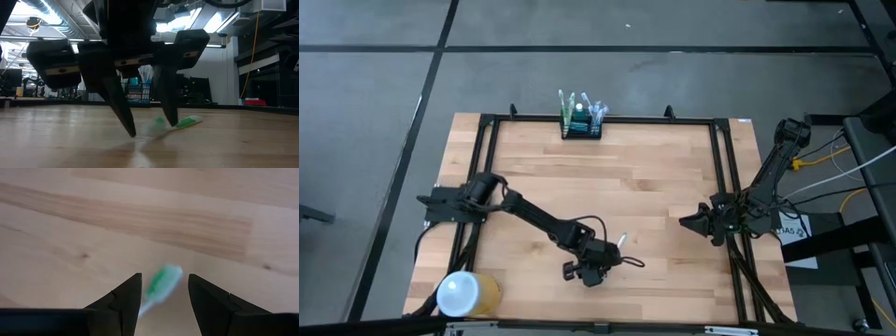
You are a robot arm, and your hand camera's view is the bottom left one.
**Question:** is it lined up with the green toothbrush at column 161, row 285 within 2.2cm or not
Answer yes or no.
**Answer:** yes

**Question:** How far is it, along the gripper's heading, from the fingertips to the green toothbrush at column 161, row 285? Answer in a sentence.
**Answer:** Counting only the direction the gripper points, the green toothbrush at column 161, row 285 is ahead of the jaw tips by 9mm.

